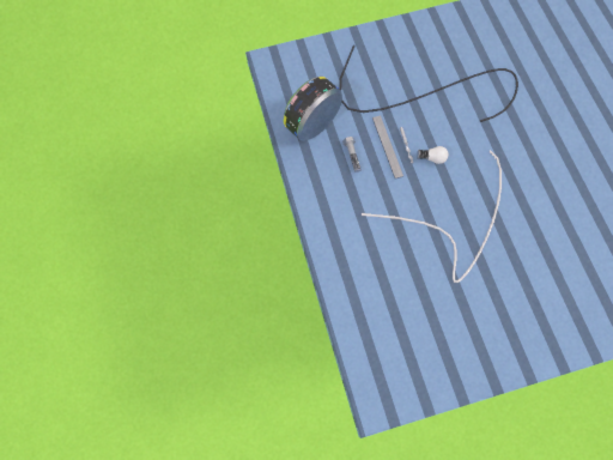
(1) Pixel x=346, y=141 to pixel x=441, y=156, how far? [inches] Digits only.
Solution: 5
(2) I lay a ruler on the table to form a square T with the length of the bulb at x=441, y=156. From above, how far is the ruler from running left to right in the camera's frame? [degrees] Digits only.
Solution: 86
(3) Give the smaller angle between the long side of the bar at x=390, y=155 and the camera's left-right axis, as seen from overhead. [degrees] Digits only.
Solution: 74
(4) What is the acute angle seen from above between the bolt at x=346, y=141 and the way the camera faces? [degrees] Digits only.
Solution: 12
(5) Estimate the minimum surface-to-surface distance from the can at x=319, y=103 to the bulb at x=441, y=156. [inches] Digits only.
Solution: 5
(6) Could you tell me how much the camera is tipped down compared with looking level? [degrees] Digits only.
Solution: 71
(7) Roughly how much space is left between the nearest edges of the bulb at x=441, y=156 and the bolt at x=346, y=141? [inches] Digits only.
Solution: 3
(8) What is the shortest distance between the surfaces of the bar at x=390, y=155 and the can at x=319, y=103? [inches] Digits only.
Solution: 2
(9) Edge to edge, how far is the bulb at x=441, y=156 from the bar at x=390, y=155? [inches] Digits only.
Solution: 1
